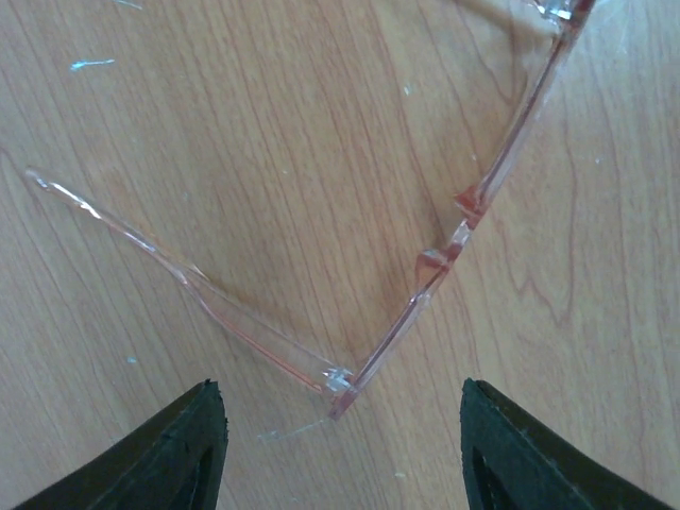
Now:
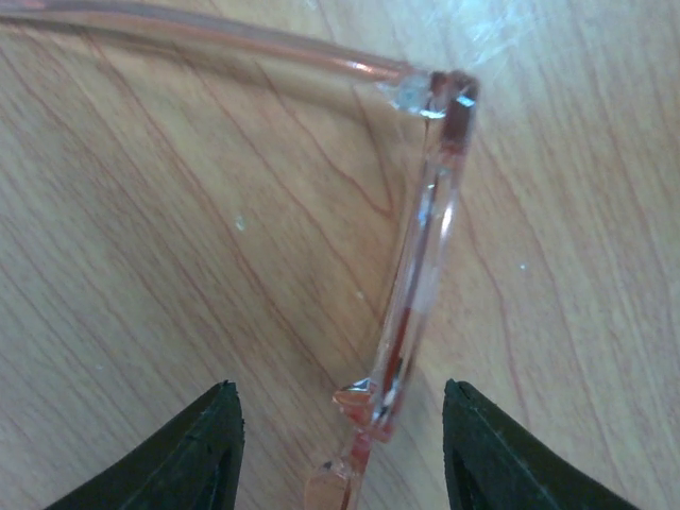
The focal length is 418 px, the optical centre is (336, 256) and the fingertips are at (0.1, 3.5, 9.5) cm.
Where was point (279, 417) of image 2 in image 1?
[393, 238]
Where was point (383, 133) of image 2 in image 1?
[521, 43]
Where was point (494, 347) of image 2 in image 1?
[561, 220]
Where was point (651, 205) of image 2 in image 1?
out of view
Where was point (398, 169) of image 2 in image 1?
[525, 70]
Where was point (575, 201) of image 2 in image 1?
[649, 119]
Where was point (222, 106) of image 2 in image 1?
[419, 5]
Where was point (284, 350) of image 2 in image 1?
[411, 186]
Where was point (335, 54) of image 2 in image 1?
out of view
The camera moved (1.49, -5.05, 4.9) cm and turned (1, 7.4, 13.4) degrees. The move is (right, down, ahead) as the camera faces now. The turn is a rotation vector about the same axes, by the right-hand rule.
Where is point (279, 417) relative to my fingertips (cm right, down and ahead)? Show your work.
Match in image 1: (393, 238)
Lens distortion: small
With the camera's turn undone = (393, 238) rotated by (-1, -7.4, -13.4) degrees = (334, 239)
Parallax in y = 239 - 417 = -178 px
Pixels from centre = 239 - 256 = -17 px
Depth = (focal length * move down - pixels from centre * move ahead) / parallax = (418 * (-5.05) - (-17) * 4.9) / (-178) = (-2110.9 - (-83.3)) / (-178) = -2027.6 / (-178) = 11.4 cm
Right of the camera = (x - centre x) * depth / focal length = (279 - 336) * 11.4 / 418 = -1.6 cm
Down from the camera = (y - centre y) * depth / focal length = (417 - 256) * 11.4 / 418 = 4.4 cm
From the fingertips = (right, down, depth) - fingertips = (-1.6, 4.4, 11.4) - (0.1, 3.5, 9.5) = (-1.7, 0.9, 1.9) cm
Is that point where the fingertips would close? maybe
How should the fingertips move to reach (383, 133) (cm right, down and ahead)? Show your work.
Match in image 1: (521, 43)
Lens distortion: small
With the camera's turn undone = (521, 43) rotated by (-1, -7.4, -13.4) degrees = (409, 31)
Parallax in y = 31 - 133 = -102 px
Pixels from centre = 31 - 256 = -225 px
Depth = (focal length * move down - pixels from centre * move ahead) / parallax = (418 * (-5.05) - (-225) * 4.9) / (-102) = (-2110.9 - (-1102.5)) / (-102) = -1008.4 / (-102) = 9.9 cm
Right of the camera = (x - centre x) * depth / focal length = (383 - 336) * 9.9 / 418 = 1.1 cm
Down from the camera = (y - centre y) * depth / focal length = (133 - 256) * 9.9 / 418 = -2.9 cm
From the fingertips = (right, down, depth) - fingertips = (1.1, -2.9, 9.9) - (0.1, 3.5, 9.5) = (1.0, -6.4, 0.4) cm
Is that point where the fingertips would close? no
